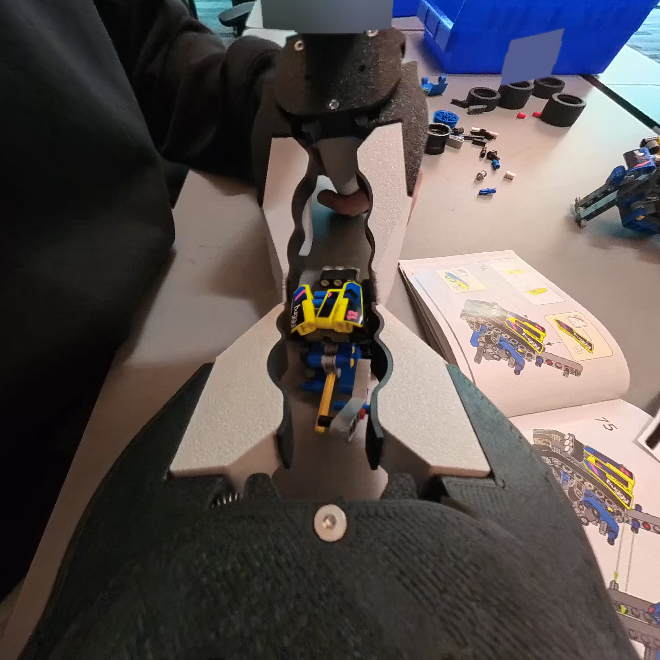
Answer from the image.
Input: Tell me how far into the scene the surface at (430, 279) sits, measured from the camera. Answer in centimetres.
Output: 21.4
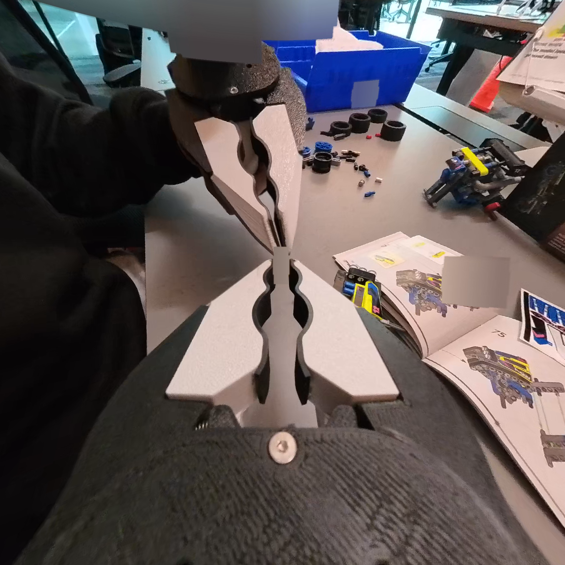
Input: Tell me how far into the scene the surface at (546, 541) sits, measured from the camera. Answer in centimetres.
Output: 14.1
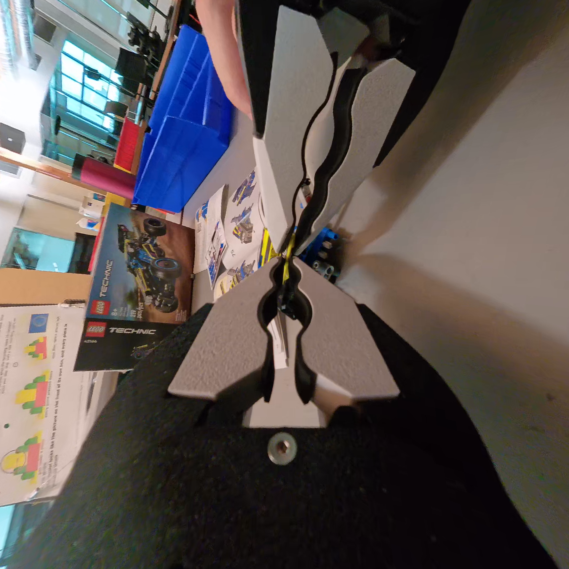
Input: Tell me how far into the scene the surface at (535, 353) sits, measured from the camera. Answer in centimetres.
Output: 10.0
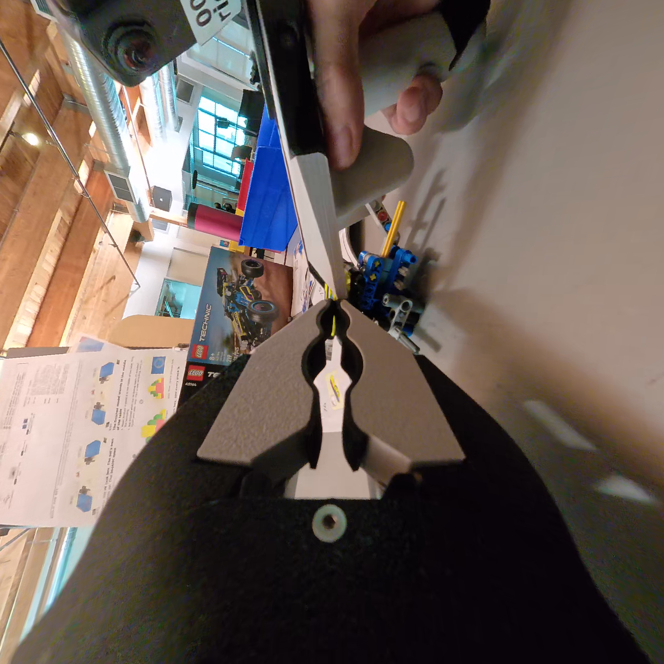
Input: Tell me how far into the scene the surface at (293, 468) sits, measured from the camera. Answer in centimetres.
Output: 7.2
